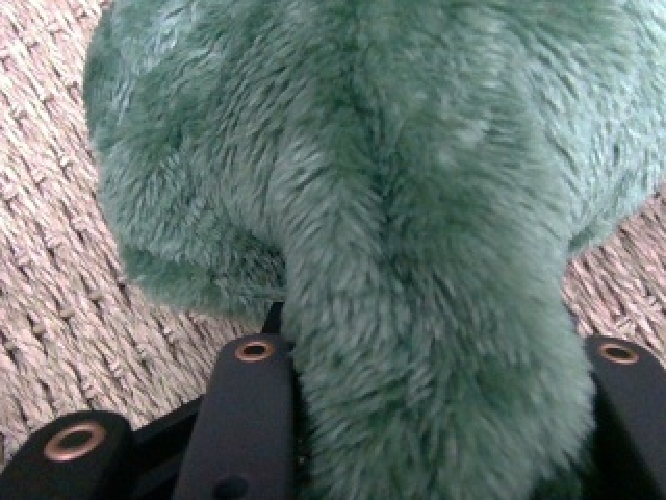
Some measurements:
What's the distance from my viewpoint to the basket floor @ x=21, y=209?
Approximately 6.7 in.
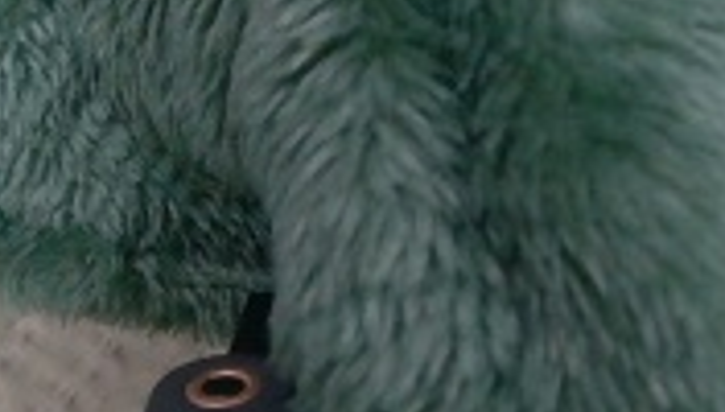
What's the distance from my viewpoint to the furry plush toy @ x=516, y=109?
Approximately 2.8 in.
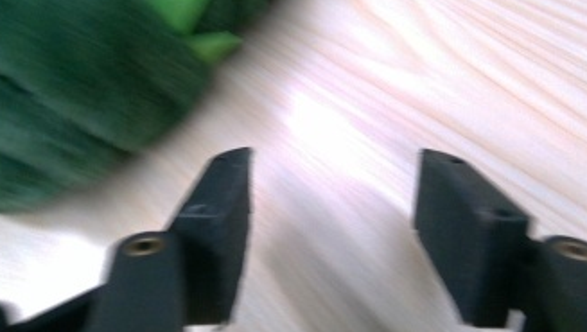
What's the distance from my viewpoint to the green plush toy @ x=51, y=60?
Approximately 4.1 in.
